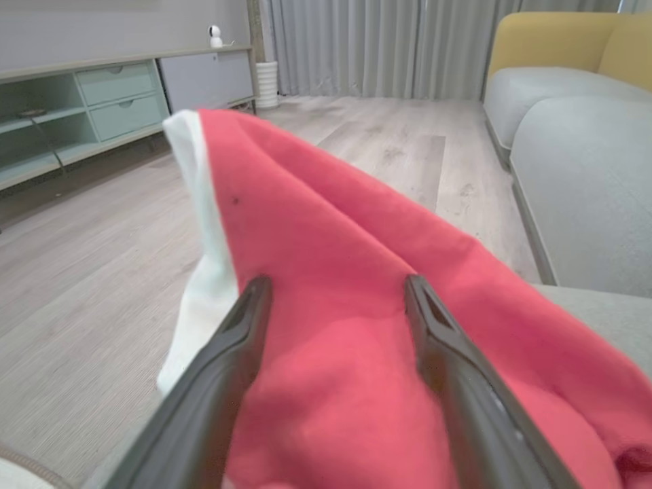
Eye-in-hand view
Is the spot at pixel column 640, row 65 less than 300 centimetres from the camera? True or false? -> true
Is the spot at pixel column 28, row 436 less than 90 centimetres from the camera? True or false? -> true
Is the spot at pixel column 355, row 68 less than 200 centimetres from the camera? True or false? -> false
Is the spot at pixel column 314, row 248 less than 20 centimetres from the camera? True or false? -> true
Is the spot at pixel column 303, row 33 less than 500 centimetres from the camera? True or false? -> true
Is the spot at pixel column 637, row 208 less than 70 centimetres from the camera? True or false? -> true
